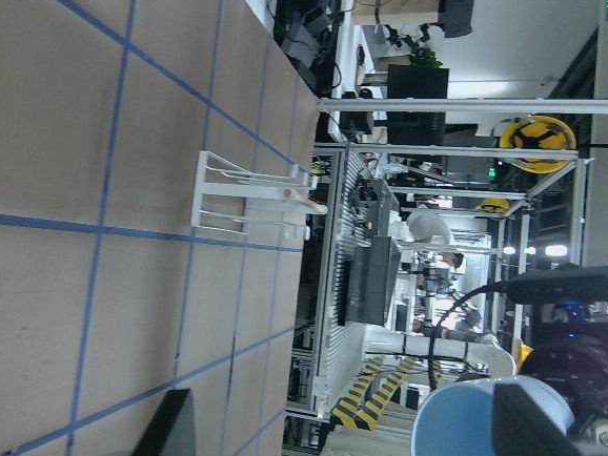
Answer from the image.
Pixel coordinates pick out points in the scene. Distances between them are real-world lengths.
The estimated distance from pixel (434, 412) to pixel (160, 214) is 57 cm.
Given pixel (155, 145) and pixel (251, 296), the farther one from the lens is pixel (251, 296).
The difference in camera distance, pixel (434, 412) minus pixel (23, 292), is -24 cm.
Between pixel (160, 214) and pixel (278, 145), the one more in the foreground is pixel (160, 214).
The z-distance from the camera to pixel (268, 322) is 127 cm.
